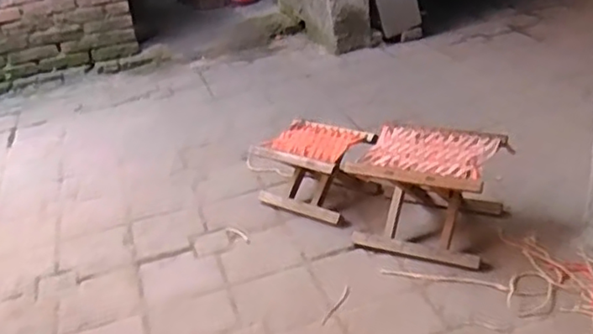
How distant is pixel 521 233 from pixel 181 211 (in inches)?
37.57

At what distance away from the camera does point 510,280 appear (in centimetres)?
144.0

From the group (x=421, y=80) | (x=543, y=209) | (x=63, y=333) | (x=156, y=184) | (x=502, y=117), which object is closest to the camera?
(x=63, y=333)

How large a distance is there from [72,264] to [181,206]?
348 mm

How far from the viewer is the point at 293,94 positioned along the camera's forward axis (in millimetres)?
2563

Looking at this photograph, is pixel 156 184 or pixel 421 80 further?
pixel 421 80

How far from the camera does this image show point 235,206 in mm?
1876

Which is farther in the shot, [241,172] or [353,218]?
[241,172]

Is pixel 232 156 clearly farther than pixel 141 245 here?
Yes

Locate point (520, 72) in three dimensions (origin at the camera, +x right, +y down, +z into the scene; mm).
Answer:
(992, -419, 2794)

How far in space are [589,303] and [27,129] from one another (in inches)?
88.05

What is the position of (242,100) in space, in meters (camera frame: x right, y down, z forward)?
(-0.225, -0.277, 2.618)

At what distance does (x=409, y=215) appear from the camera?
1705 mm

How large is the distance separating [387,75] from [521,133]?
2.400 feet

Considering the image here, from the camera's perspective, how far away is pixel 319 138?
5.921 ft

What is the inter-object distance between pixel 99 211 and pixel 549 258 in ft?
4.26

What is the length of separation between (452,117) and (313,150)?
854 mm

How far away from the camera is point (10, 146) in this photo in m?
2.56

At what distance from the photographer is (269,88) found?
104.88 inches

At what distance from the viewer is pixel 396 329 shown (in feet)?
4.41

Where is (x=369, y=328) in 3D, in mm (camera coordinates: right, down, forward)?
(158, 347, 1354)

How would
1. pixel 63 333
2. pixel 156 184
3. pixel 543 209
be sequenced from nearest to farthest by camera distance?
pixel 63 333
pixel 543 209
pixel 156 184

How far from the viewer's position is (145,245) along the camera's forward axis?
175.7 cm
